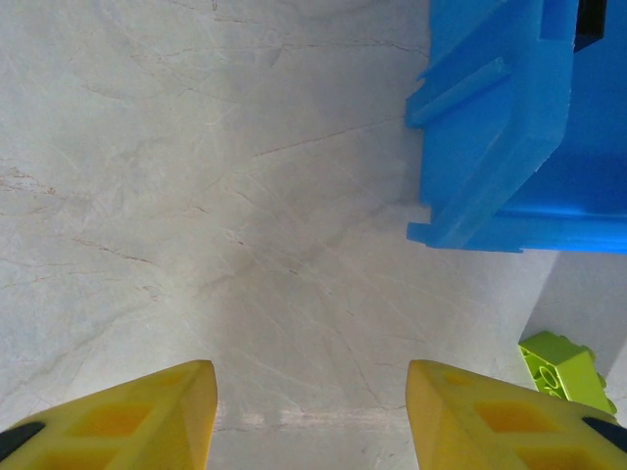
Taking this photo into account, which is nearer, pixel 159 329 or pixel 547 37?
pixel 547 37

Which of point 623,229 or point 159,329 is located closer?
point 623,229

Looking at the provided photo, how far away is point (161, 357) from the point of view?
0.684 ft

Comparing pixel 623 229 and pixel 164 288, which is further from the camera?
pixel 164 288

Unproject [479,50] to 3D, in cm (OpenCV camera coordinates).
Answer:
(6.3, -6.8, 14.0)

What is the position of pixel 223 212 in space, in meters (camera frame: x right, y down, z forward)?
(-0.045, -0.012, 0.205)

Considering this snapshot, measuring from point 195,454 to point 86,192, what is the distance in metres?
0.17

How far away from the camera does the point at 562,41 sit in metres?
0.10

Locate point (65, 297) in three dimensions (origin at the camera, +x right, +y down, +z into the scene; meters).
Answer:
(-0.129, 0.032, 0.202)

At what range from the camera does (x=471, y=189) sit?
0.14m

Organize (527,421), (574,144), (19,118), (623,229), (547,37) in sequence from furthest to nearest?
(574,144)
(19,118)
(623,229)
(547,37)
(527,421)

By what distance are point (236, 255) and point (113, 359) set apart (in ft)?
0.29

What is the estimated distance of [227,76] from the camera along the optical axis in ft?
0.65

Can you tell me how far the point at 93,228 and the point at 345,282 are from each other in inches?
5.39

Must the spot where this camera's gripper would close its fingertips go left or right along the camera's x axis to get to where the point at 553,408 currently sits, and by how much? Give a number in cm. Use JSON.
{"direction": "right", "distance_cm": 4.2}

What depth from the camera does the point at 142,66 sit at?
195 millimetres

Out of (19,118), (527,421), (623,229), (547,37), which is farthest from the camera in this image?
(19,118)

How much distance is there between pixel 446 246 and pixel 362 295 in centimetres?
6.4

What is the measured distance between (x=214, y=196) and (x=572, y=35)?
0.528 feet

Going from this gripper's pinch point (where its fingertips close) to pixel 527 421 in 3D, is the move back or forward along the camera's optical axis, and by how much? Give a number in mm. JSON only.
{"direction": "back", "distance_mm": 25}

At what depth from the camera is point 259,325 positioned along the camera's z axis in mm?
211

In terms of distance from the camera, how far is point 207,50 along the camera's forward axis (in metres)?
0.20

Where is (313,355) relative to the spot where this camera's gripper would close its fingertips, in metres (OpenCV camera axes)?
(0.003, 0.032, 0.122)

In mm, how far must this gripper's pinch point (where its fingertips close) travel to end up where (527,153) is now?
89

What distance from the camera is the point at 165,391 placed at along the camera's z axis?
0.07 m

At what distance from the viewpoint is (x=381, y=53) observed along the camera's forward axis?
20.4cm
